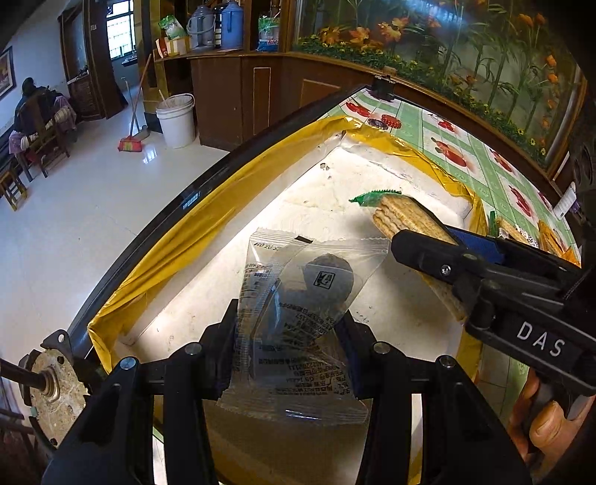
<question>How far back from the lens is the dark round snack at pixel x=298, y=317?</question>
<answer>The depth is 8.7 centimetres.</answer>
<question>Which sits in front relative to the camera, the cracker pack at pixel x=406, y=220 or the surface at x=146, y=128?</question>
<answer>The cracker pack at pixel x=406, y=220.</answer>
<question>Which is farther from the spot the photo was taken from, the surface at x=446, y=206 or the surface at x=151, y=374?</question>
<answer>The farther one is the surface at x=446, y=206.</answer>
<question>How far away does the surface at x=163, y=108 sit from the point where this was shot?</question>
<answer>Its depth is about 133.8 centimetres.</answer>
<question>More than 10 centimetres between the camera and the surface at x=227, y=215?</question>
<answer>yes</answer>
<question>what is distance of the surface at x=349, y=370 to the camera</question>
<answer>It's about 7.4 centimetres away.</answer>
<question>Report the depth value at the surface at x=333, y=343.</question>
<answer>Close to 8.6 centimetres.</answer>
